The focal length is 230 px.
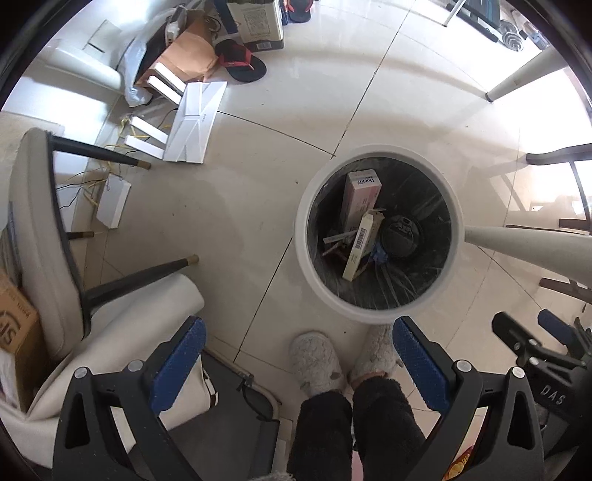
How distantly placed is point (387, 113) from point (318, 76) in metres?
0.220

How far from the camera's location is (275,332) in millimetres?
601

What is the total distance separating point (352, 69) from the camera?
492 millimetres

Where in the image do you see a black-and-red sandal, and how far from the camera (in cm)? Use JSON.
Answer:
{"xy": [240, 61], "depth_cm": 46.7}

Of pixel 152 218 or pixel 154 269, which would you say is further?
pixel 152 218

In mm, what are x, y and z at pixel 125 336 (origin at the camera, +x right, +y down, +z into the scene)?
(-299, 146, 286)

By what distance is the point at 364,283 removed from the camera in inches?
16.08

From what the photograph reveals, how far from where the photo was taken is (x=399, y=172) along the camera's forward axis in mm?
312

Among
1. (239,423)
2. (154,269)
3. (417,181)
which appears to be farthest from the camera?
(239,423)

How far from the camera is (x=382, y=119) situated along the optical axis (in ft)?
1.675

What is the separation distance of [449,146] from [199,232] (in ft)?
2.502

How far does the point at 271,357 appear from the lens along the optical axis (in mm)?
613

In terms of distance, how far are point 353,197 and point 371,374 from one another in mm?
454

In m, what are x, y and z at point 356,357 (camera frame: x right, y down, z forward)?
(0.168, 0.310, 0.600)

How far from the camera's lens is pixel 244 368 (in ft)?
2.048

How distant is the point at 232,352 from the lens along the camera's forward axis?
0.618 metres

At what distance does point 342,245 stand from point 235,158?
0.361 metres

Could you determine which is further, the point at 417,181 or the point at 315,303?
the point at 315,303
